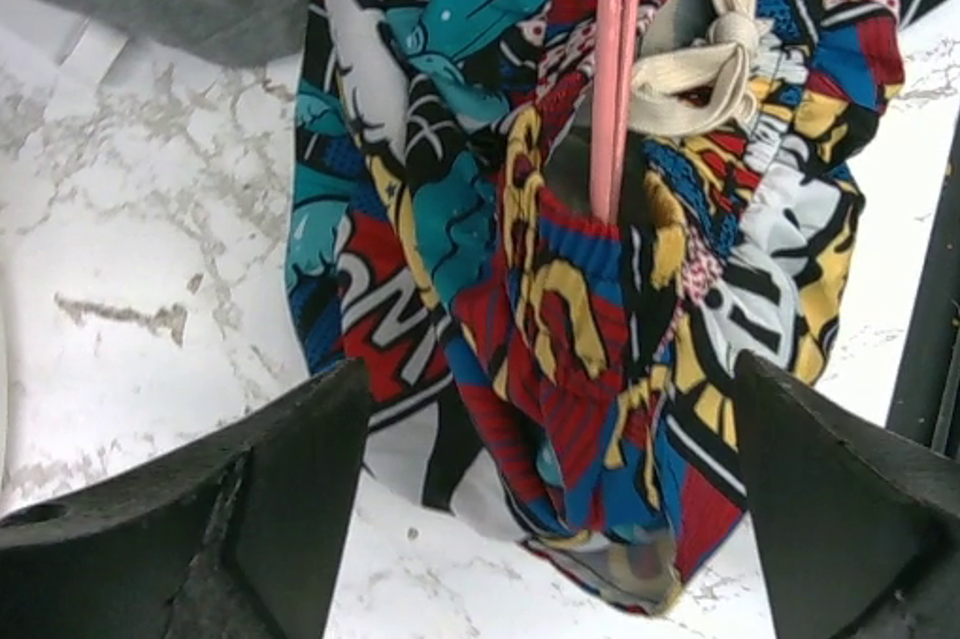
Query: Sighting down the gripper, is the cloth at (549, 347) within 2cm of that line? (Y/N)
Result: Y
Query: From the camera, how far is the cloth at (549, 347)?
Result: 16.3cm
